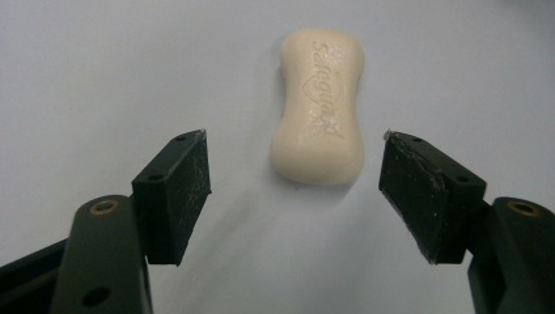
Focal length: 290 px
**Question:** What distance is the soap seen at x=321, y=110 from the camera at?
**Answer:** The camera is 5.9 inches from the soap seen at x=321, y=110.

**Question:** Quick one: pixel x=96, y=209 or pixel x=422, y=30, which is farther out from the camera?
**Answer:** Pixel x=422, y=30 is further away.

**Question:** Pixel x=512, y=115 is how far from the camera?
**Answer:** Roughly 7.7 inches.

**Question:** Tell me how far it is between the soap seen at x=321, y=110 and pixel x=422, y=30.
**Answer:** About 4.8 inches.

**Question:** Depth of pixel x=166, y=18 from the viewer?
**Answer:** Estimated at 7.5 inches.

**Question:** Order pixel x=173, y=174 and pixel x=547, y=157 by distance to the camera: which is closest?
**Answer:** The nearer one is pixel x=173, y=174.

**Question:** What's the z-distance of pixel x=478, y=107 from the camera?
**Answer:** 7.7 inches or so.

